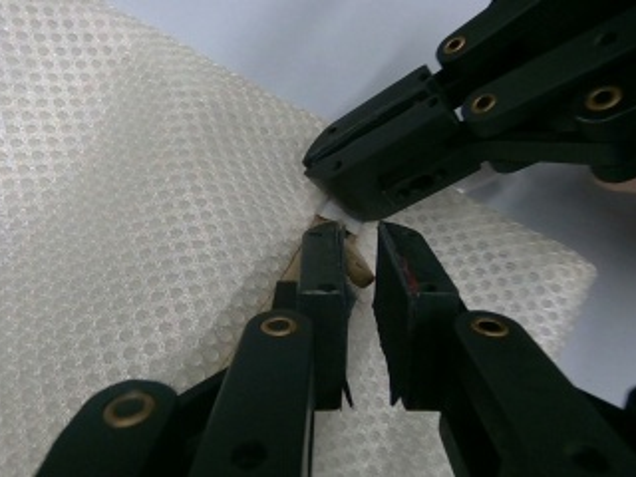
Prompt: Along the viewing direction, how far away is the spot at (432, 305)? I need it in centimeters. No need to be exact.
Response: I'd estimate 7 cm.

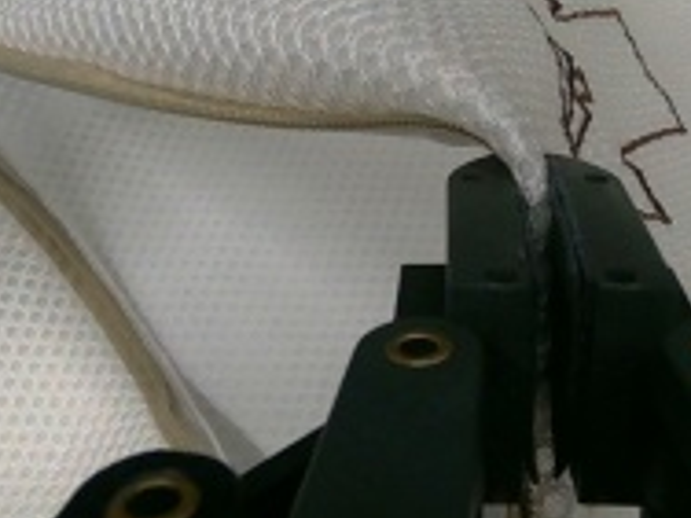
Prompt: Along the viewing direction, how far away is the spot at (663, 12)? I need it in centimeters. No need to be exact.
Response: I'd estimate 23 cm.

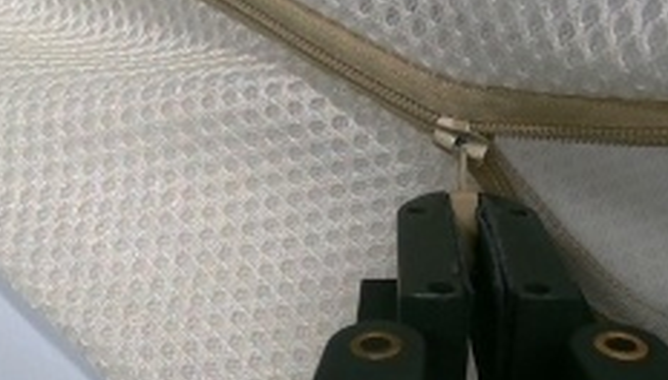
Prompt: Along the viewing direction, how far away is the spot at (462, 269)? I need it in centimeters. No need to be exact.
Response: I'd estimate 8 cm.

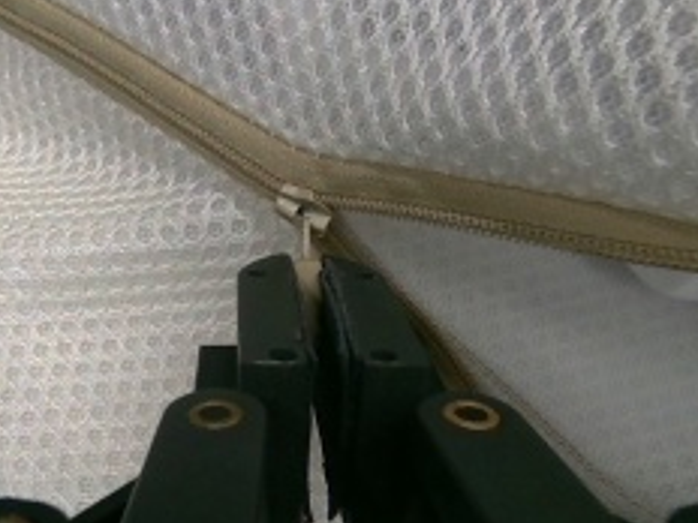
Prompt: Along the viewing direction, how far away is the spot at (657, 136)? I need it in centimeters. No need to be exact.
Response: I'd estimate 8 cm.

